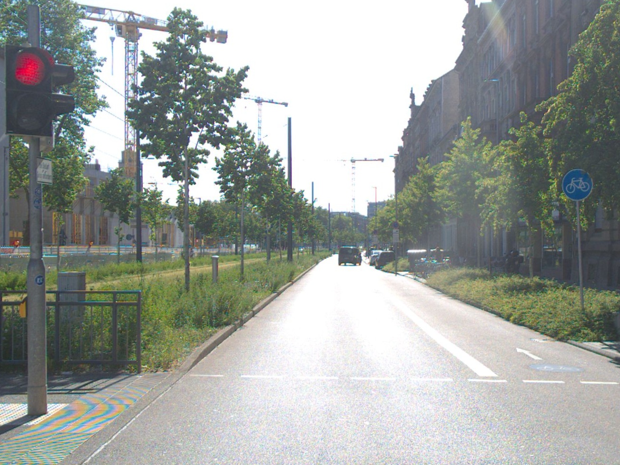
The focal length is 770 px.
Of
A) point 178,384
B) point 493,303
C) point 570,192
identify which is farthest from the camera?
point 493,303

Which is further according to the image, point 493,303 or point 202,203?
point 202,203

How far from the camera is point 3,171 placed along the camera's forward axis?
58.0 meters

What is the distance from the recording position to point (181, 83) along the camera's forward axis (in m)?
16.1

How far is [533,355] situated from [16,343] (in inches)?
291

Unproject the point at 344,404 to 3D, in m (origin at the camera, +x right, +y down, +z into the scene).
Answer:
(0.34, 1.64, 7.67)

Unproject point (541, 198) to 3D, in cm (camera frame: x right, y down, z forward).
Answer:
(778, -110, 2546)

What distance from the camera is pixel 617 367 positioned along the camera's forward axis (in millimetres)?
10586

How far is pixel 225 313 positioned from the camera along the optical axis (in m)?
14.8

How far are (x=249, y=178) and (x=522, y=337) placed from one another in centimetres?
1415

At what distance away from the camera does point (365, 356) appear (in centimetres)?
1129

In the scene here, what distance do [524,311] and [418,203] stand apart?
38.1 metres

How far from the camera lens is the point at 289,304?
2126 centimetres

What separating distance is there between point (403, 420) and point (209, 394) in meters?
2.23

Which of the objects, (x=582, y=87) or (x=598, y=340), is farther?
(x=582, y=87)

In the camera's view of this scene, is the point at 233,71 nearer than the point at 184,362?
No

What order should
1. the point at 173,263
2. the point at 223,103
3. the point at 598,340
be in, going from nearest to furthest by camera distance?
the point at 598,340 < the point at 223,103 < the point at 173,263

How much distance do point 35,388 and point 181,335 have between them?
3.89 metres

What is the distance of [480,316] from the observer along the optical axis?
63.3 feet

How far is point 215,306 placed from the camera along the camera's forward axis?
14.5 meters

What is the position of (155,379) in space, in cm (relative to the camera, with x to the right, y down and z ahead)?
(-179, 163, 900)

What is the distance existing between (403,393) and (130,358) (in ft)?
11.8

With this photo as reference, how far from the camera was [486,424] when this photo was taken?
22.7 ft
